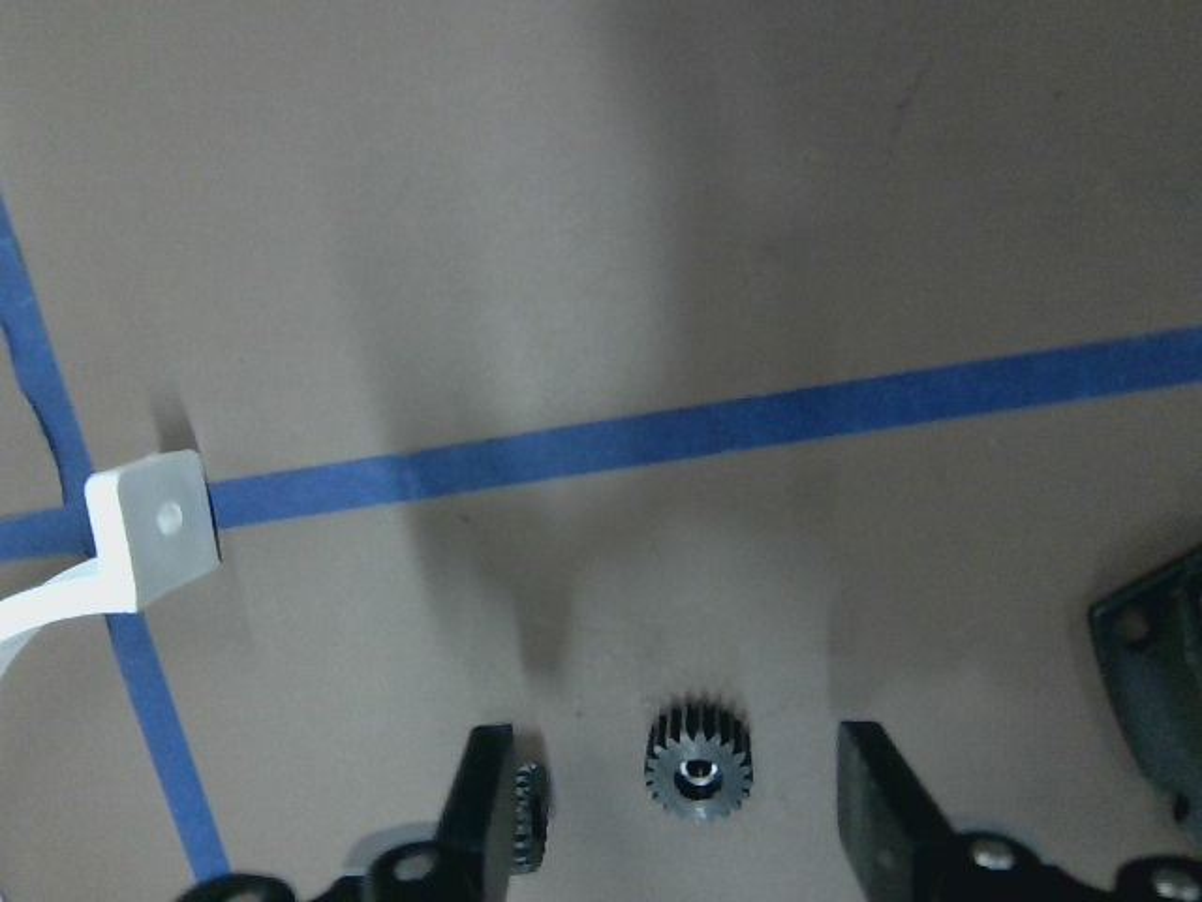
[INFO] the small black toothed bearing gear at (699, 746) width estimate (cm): 2
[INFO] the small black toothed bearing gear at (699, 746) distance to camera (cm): 18
